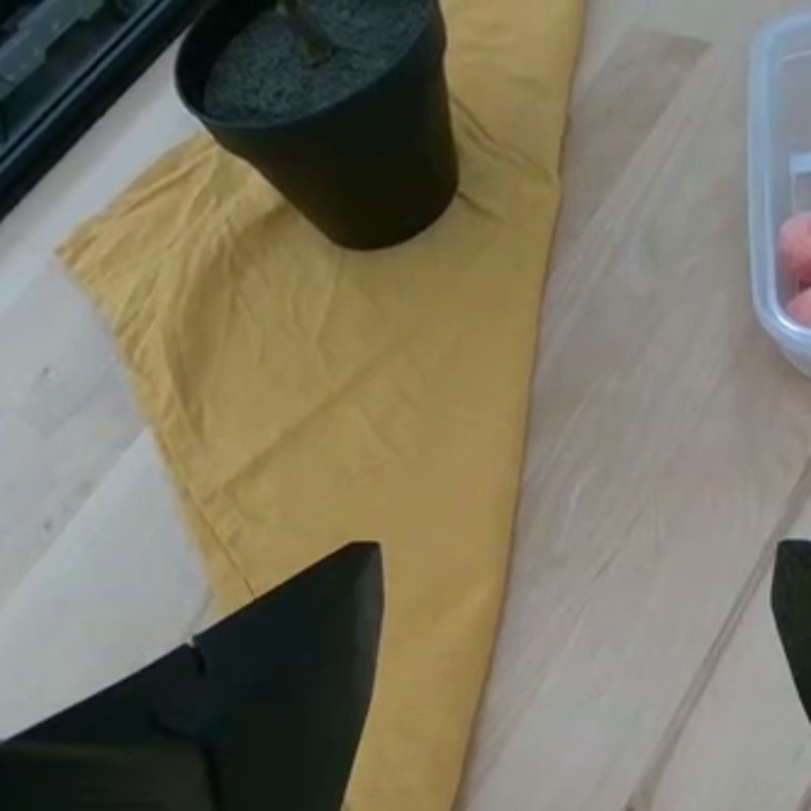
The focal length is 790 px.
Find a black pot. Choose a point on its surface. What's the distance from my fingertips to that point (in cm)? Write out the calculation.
Where the fingertips would meet: pixel (586, 583), depth ≈ 11.0 cm
Black pot: pixel (356, 159), depth ≈ 33.3 cm
Ahead = object depth − fingertip depth = 33.3 − 11.0 = 22.3 cm
Right of the fingertips ≈ -7.6 cm
Down from the fingertips ≈ -14.0 cm
Distance = √(ahead² + right² + down²) = √(22.3² + (-7.6)² + (-14.0)²) = 27.4 cm
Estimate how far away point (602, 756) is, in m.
0.27
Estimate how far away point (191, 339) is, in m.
0.39
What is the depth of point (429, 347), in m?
0.36
